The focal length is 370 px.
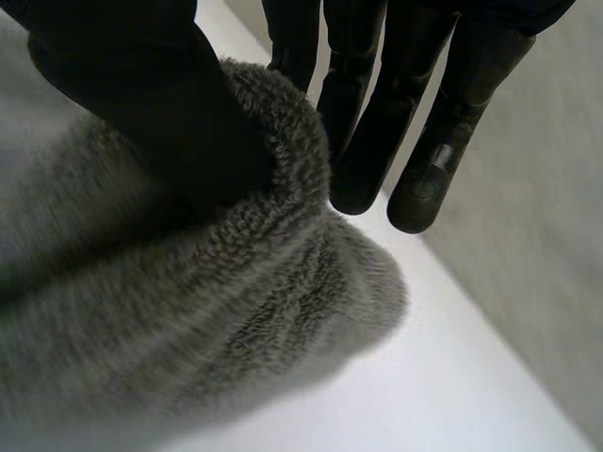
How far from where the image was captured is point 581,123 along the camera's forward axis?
0.53 meters

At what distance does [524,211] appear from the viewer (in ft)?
1.88

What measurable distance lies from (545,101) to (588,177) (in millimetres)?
127

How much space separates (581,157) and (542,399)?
359 mm

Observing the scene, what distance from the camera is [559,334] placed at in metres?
0.56

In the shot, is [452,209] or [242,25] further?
[242,25]

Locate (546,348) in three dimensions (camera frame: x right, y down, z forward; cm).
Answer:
(38.7, 19.6, 57.2)

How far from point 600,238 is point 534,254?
0.277ft

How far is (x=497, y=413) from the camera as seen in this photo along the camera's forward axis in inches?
15.35

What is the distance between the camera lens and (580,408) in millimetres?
556

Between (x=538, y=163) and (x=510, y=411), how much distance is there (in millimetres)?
358

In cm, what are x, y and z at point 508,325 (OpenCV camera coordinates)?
(34.1, 16.6, 59.7)

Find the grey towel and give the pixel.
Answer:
(188, 319)

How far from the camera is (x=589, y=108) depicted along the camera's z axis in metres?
0.52

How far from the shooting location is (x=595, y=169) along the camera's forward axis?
52.5 cm

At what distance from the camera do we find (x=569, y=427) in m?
0.55

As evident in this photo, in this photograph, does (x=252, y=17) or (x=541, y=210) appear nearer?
(x=541, y=210)
